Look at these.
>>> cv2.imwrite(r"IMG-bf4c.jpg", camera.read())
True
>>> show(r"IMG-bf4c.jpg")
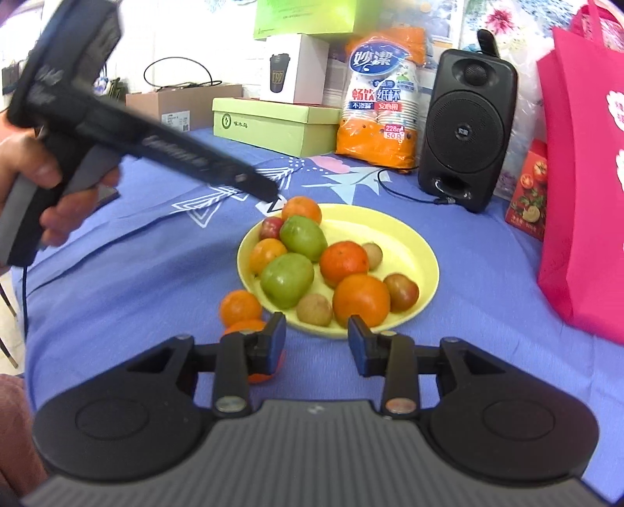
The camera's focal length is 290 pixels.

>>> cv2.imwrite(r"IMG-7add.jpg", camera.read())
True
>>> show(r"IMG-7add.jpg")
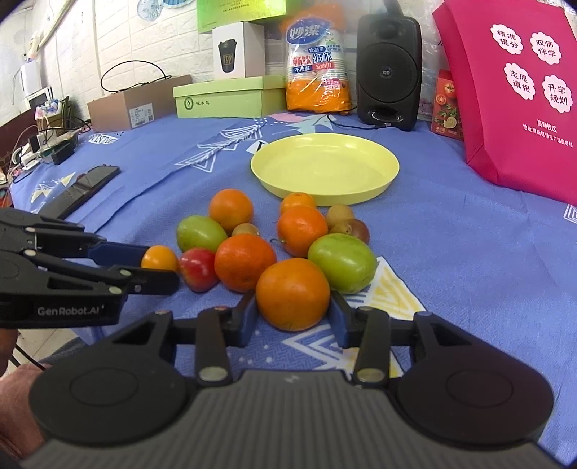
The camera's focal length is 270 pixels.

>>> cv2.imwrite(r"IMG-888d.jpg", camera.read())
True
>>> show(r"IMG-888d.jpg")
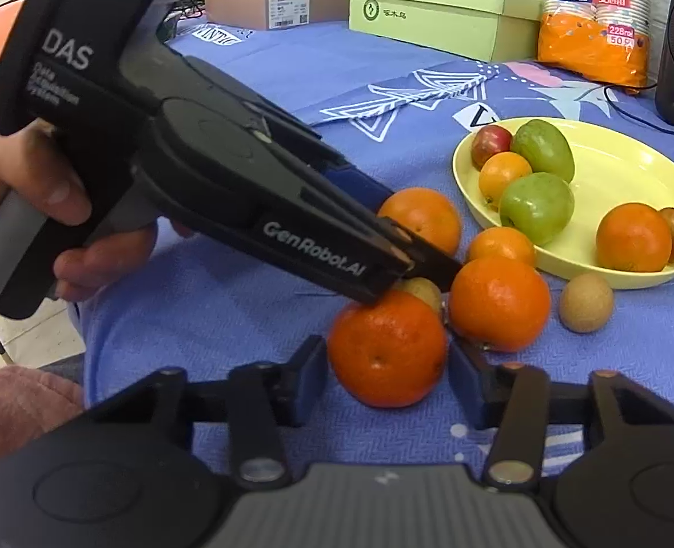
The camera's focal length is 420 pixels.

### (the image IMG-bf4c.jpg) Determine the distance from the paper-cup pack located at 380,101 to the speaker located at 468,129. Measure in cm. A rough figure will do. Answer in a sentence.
The Euclidean distance from the paper-cup pack located at 380,101 to the speaker located at 468,129 measures 18 cm.

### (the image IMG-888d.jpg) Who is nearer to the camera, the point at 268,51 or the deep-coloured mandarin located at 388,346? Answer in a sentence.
Comparing the point at 268,51 and the deep-coloured mandarin located at 388,346, the smaller distance from the camera belongs to the deep-coloured mandarin located at 388,346.

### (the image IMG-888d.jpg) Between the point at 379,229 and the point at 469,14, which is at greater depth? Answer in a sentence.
Of the point at 379,229 and the point at 469,14, the more remote from the camera is the point at 469,14.

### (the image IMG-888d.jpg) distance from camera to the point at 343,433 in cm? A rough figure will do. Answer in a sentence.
The camera sees the point at 343,433 at a depth of 15 cm.

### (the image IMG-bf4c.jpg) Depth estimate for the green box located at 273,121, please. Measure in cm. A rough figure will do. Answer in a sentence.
The estimated depth of the green box located at 273,121 from the camera is 51 cm.

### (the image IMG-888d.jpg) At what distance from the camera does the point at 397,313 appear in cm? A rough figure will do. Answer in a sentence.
The distance from the camera to the point at 397,313 is 12 cm.

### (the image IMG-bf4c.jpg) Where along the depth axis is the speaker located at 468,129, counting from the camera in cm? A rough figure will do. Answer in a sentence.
The camera depth at the speaker located at 468,129 is 34 cm.

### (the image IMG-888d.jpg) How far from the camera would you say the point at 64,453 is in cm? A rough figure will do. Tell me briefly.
The camera depth at the point at 64,453 is 5 cm.

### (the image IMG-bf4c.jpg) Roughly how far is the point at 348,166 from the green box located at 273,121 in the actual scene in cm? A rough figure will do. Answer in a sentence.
The Euclidean distance from the point at 348,166 to the green box located at 273,121 measures 17 cm.

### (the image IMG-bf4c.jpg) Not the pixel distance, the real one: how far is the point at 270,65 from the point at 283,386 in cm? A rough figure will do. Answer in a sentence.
The point at 270,65 and the point at 283,386 sit about 60 cm from each other.

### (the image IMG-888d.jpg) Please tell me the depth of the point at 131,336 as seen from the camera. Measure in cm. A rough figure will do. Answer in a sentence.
In camera coordinates, the point at 131,336 has a depth of 19 cm.

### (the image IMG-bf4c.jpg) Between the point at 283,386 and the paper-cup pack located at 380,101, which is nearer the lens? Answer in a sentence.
Looking at the paper-cup pack located at 380,101 and the point at 283,386, what sits nearer the lens is the point at 283,386.

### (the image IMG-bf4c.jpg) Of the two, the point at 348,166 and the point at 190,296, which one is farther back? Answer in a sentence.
As for the point at 348,166 and the point at 190,296, the farther away is the point at 348,166.

